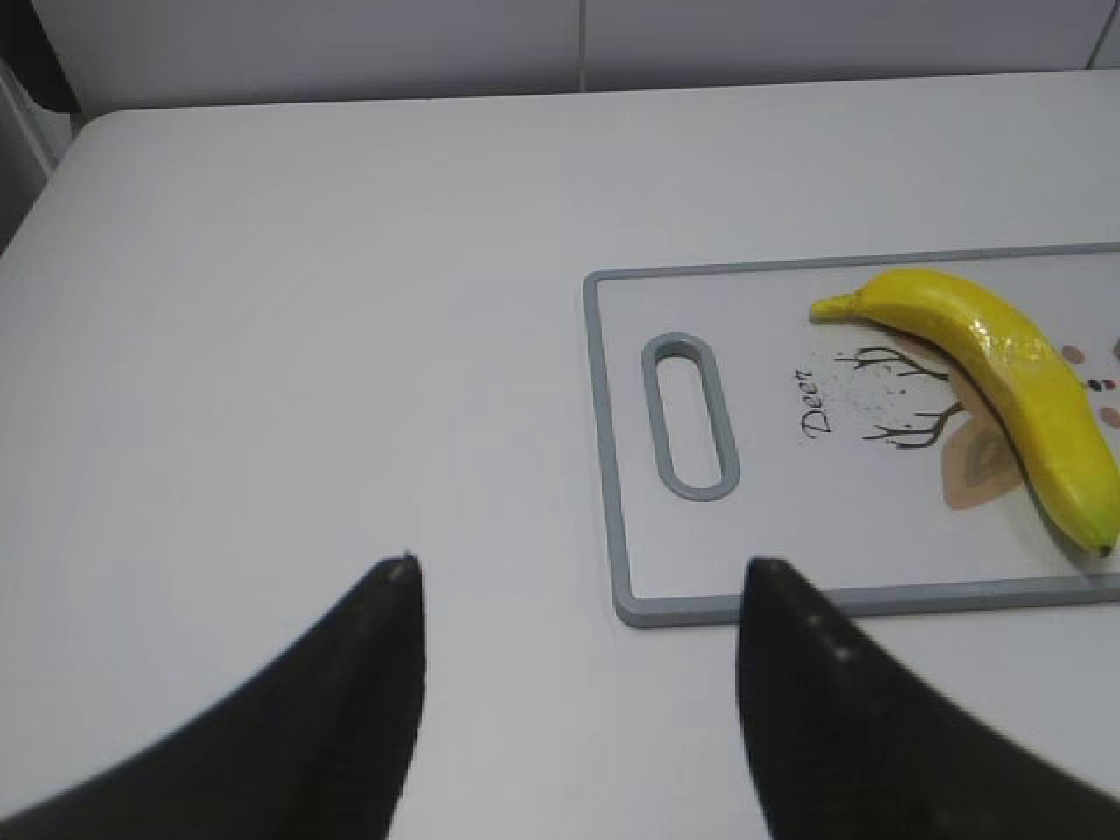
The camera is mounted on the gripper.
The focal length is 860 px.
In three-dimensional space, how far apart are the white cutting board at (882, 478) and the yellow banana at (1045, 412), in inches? 3.0 inches
